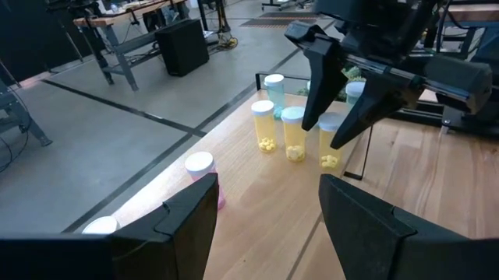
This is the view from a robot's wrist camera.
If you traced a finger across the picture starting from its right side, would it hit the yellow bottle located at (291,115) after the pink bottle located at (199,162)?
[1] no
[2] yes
1
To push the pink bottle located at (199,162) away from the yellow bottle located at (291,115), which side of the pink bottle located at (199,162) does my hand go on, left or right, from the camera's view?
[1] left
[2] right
2
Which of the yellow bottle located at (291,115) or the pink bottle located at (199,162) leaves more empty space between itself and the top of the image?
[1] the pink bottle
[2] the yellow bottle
1
